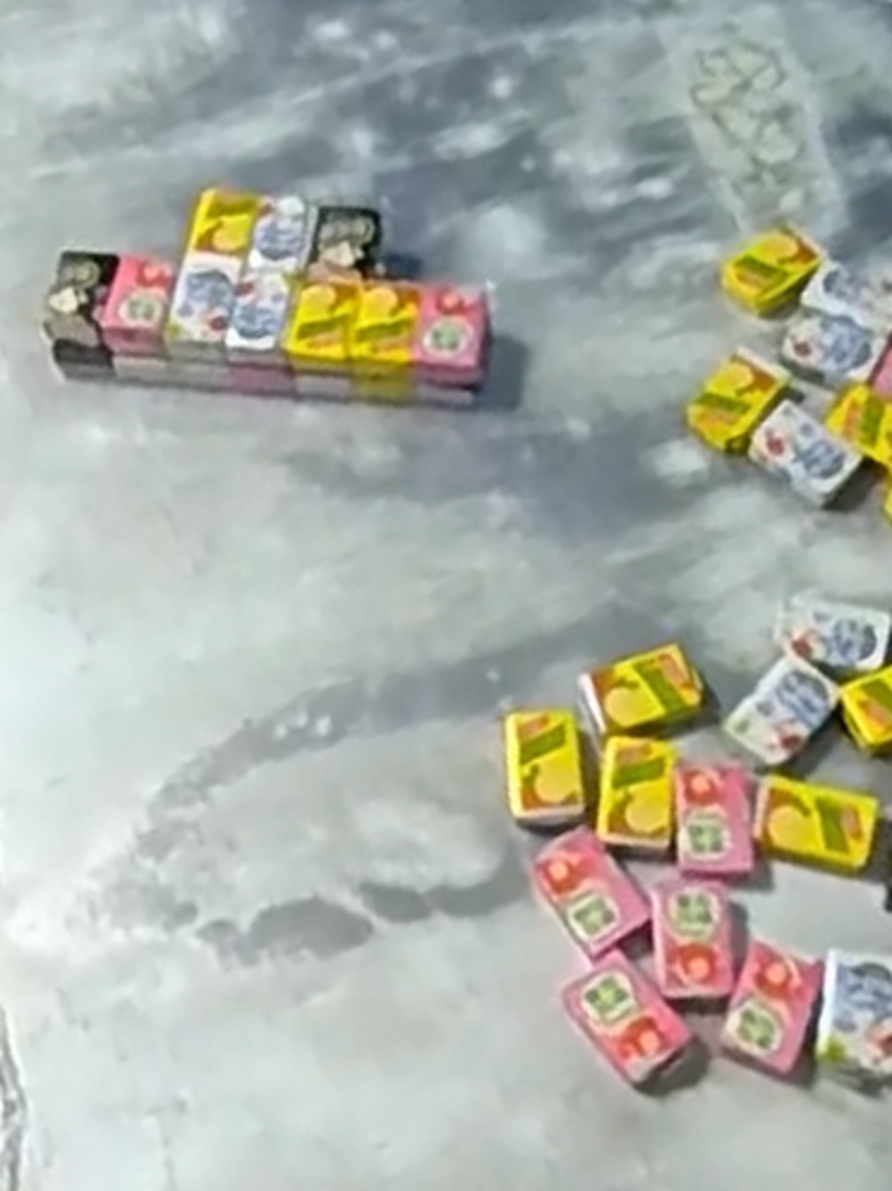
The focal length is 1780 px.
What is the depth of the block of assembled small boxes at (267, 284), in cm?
49.0
